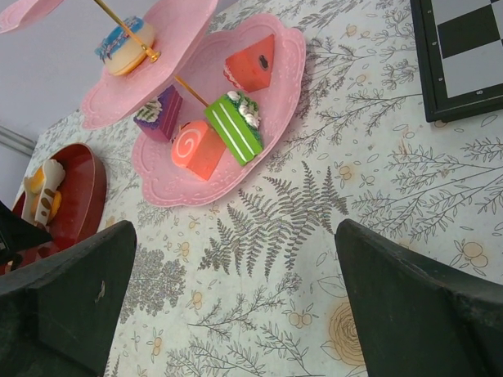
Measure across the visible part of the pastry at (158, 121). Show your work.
Actual span ≈ 6.4 cm
Edges: (144, 132), (181, 104)
Span in the image = √((181 - 144)² + (132 - 104)²) = 46 px
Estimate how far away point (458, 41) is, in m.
0.257
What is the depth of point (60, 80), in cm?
69.1
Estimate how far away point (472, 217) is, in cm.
22.2
